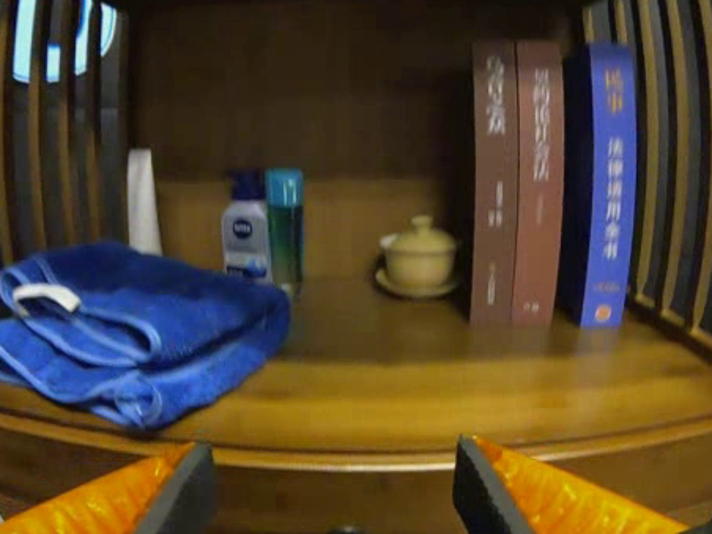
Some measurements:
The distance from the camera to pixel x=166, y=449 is 24 cm.
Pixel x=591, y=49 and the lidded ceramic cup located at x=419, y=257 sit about 26 cm from each other.
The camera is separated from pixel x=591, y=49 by 34 cm.
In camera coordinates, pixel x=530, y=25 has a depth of 50 cm.
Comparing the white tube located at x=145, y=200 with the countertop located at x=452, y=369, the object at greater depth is the white tube.
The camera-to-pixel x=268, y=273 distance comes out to 53 cm.
